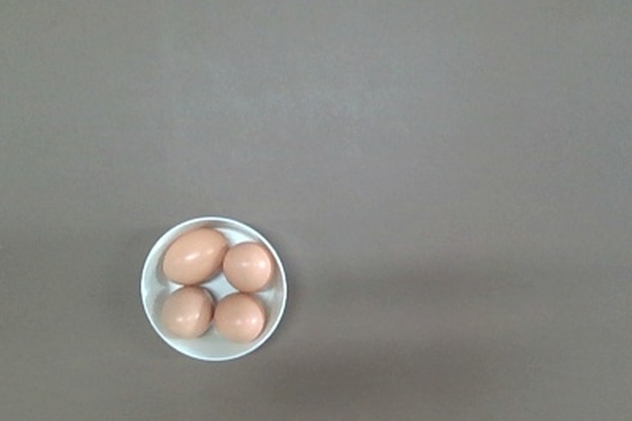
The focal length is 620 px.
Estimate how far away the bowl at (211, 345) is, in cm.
52.1
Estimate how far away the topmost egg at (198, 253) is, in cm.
51.2
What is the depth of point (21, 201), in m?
0.540
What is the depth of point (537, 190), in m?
0.539
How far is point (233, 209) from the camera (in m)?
0.541
